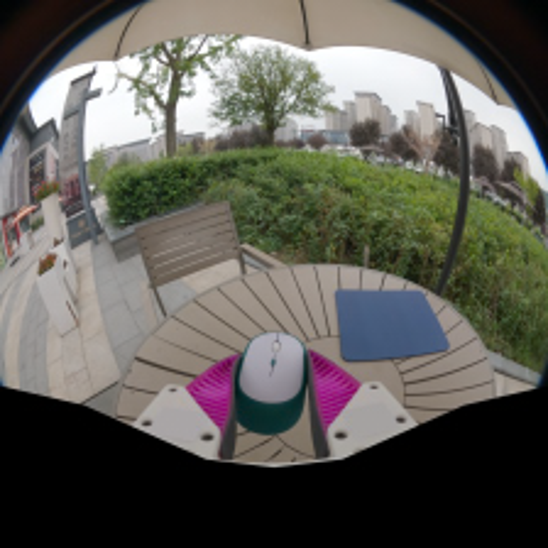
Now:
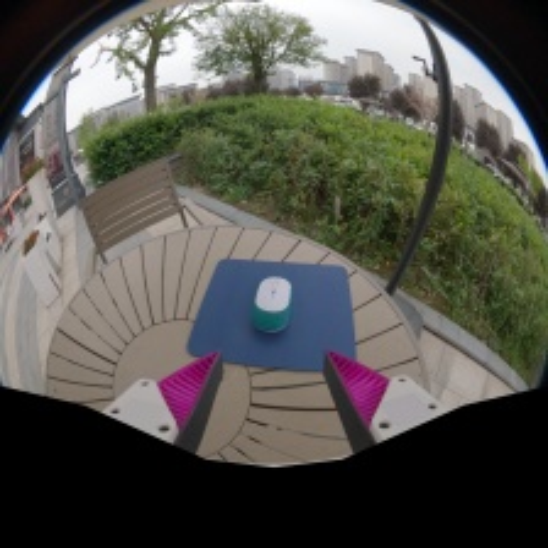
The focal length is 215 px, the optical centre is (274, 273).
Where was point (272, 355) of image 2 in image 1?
[405, 348]
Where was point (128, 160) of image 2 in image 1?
[152, 202]
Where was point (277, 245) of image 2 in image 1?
[371, 279]
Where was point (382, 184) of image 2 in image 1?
[407, 231]
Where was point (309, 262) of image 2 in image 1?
[397, 289]
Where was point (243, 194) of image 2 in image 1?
[273, 246]
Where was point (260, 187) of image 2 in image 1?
[289, 239]
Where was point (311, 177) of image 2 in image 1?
[342, 229]
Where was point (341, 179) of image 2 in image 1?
[368, 230]
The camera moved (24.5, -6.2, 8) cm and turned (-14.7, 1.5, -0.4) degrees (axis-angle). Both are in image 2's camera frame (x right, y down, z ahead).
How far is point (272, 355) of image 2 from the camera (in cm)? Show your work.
In image 1: (405, 348)
Lens distortion: too large to triangulate
Estimated depth ≈ 29.0 cm
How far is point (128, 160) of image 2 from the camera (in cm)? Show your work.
In image 1: (152, 202)
Lens distortion: too large to triangulate
Estimated depth ≈ 216.7 cm
